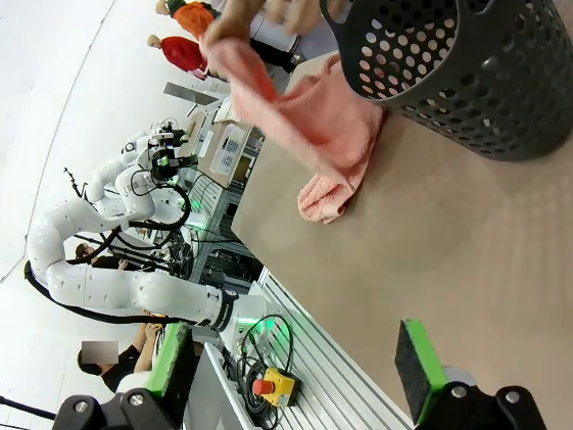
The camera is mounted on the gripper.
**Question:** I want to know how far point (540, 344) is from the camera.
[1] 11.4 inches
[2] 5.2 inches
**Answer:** [1] 11.4 inches

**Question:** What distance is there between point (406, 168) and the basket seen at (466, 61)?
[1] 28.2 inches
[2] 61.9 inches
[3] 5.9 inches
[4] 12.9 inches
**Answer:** [4] 12.9 inches

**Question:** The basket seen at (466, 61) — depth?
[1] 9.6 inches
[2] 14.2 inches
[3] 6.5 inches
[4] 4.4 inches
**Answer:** [1] 9.6 inches

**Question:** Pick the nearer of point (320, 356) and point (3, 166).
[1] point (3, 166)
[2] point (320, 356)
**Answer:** [2] point (320, 356)

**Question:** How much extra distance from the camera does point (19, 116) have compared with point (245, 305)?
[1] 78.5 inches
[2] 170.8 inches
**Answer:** [1] 78.5 inches

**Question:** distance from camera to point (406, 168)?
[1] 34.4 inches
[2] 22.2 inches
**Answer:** [2] 22.2 inches

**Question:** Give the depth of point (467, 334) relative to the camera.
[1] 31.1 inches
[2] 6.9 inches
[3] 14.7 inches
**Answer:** [3] 14.7 inches

